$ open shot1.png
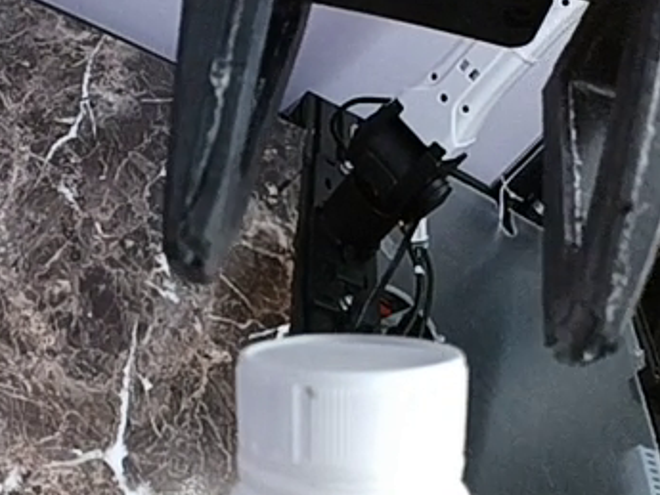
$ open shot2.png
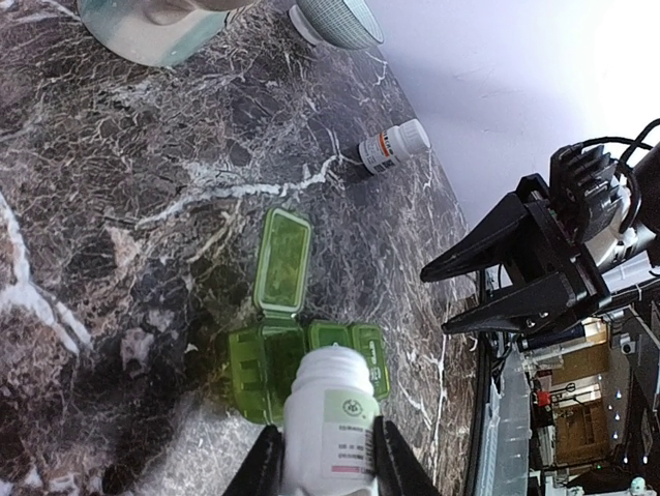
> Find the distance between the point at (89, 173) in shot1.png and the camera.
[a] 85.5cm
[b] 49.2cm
b
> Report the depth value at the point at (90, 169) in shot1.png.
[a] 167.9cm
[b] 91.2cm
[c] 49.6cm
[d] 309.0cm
c
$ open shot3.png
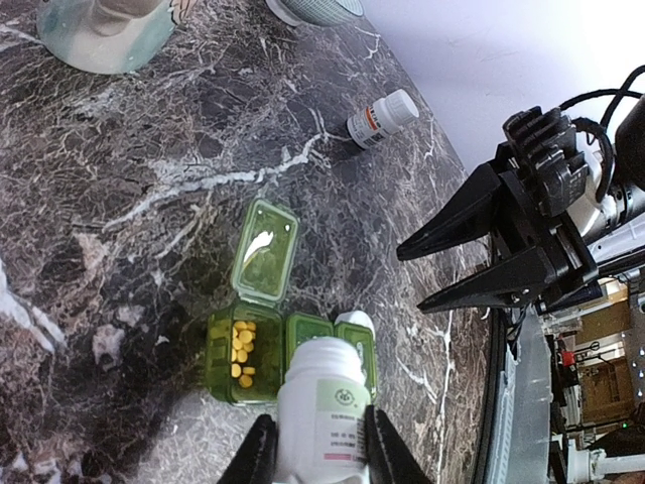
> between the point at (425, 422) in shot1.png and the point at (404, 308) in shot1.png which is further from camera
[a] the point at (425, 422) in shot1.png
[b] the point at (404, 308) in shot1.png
b
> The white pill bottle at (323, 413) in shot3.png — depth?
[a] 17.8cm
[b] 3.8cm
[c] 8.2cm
c
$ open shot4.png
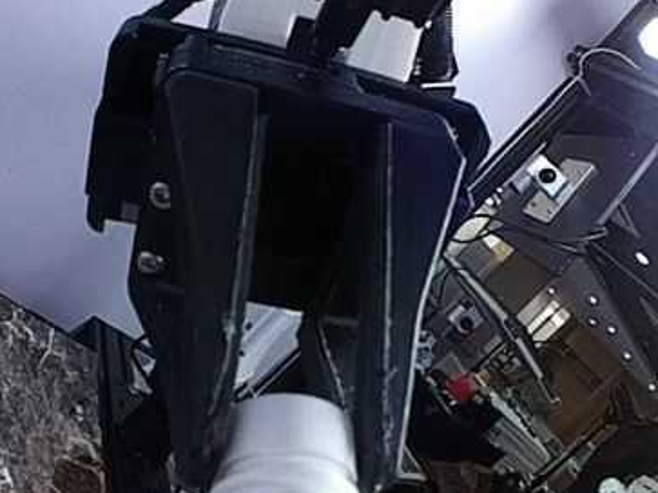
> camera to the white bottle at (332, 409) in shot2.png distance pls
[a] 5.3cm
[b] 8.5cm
b
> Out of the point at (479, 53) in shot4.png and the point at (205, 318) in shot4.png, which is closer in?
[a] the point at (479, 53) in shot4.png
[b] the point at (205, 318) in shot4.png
b
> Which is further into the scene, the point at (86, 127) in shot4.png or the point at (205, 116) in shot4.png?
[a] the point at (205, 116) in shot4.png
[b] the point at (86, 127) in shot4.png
b
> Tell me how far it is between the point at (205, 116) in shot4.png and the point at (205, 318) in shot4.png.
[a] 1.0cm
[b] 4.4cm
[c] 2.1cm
b
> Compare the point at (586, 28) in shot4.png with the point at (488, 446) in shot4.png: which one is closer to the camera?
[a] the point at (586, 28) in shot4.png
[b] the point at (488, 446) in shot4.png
a
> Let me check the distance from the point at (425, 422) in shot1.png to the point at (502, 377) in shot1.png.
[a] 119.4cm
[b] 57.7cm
b
